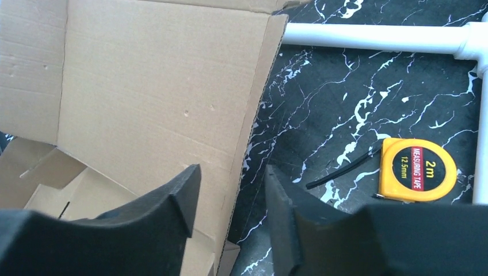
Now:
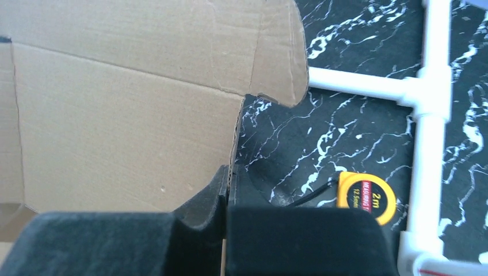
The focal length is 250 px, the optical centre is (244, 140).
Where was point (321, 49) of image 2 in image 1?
[357, 6]
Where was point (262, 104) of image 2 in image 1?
[290, 72]
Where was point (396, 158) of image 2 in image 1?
[455, 121]
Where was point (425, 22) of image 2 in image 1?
out of view
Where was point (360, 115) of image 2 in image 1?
[406, 75]
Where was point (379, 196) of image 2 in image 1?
[434, 165]
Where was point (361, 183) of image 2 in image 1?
[410, 149]
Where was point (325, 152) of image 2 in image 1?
[364, 118]
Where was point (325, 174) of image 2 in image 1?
[365, 143]
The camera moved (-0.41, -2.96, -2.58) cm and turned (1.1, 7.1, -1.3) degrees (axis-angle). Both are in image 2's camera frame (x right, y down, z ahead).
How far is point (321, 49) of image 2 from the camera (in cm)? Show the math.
Same point in image 1: (357, 6)
Lens distortion: small
Corrected for the turn = (357, 6) rotated by (-1.1, -7.1, 1.3) degrees = (323, 20)
Shift in y = 20 − 49 = -29 px
Pixels from centre = 20 − 140 = -120 px
Depth = (focal length × move down − pixels from centre × move ahead) ÷ shift = (250 × (-2.96) − (-120) × (-2.58)) ÷ (-29) = (-740 − 309.6) ÷ (-29) = -1049.6 ÷ (-29) = 36.2 cm
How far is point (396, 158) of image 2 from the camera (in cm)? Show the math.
Same point in image 1: (455, 121)
Lens distortion: small
Corrected for the turn = (455, 121) rotated by (-1.1, -7.1, 1.3) degrees = (407, 131)
Shift in y = 131 − 158 = -27 px
Pixels from centre = 131 − 140 = -9 px
Depth = (focal length × move down − pixels from centre × move ahead) ÷ shift = (250 × (-2.96) − (-9) × (-2.58)) ÷ (-27) = (-740 − 23.22) ÷ (-27) = -763.22 ÷ (-27) = 28.3 cm
